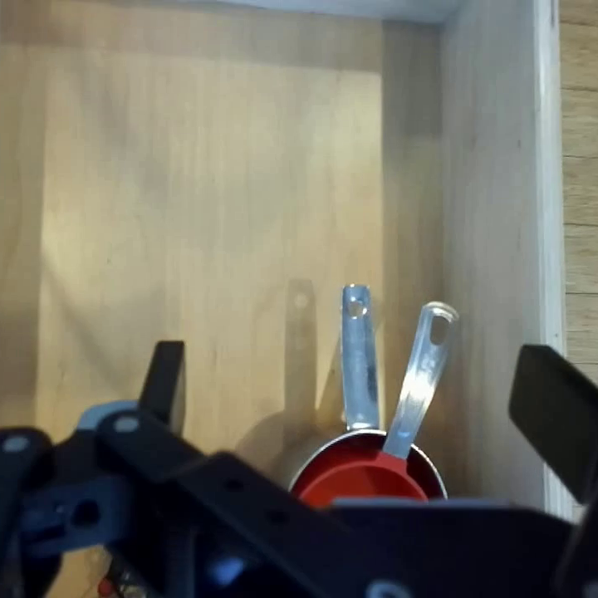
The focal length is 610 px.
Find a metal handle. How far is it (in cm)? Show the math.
Location: (427, 362)
Edge pixels: (399, 458), (443, 303)
Apparent size = √((443 - 399)² + (458 - 303)²) = 161 px
True size ≈ 7.7 cm
Distance = focal length · true size / apparent size = 610 · 7.7 / 161 = 29.2 cm
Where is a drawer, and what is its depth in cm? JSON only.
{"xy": [191, 160], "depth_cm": 32.8}
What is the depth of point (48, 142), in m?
0.316
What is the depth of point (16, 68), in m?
0.316
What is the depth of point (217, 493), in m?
0.088
